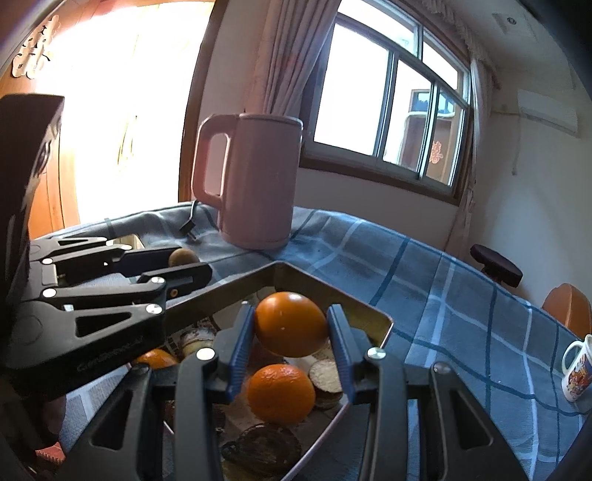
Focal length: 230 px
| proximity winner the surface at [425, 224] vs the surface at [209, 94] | the surface at [209, 94] |
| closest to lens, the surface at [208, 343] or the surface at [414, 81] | the surface at [208, 343] |
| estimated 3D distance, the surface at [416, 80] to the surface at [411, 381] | 2.019 m |
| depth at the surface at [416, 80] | 1.161 m |
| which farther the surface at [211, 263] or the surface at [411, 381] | the surface at [211, 263] |
